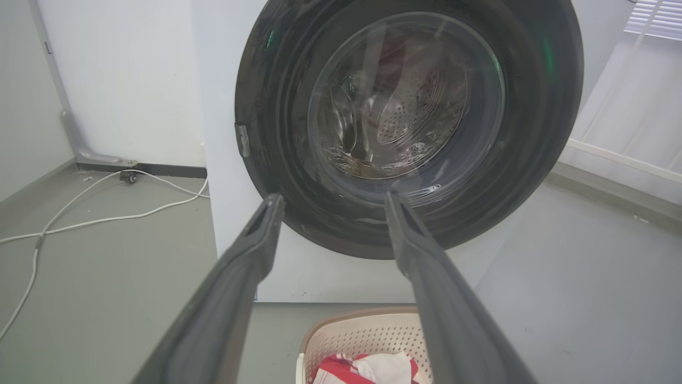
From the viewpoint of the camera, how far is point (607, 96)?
1305 mm

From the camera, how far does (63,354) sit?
50.0 cm

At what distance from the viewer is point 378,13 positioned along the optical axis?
0.330 m

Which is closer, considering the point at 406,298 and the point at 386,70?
the point at 386,70

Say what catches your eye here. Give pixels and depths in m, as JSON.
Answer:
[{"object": "basket", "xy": [363, 333], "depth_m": 0.532}]

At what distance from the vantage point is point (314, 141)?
16.78 inches

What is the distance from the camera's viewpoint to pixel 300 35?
12.64 inches

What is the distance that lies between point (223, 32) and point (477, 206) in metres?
0.482

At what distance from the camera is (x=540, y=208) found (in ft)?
3.999

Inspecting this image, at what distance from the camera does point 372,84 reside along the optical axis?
0.418 m

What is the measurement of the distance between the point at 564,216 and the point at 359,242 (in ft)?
3.999

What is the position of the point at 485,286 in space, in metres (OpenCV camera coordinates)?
(0.443, 0.314, 0.789)

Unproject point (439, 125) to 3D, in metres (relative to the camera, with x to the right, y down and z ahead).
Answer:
(0.178, -0.105, 0.468)

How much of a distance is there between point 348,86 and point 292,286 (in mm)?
456

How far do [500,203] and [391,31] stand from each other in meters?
0.344

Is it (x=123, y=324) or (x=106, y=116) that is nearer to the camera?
(x=123, y=324)

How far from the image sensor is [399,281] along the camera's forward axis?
0.643 metres

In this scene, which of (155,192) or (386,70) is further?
(155,192)
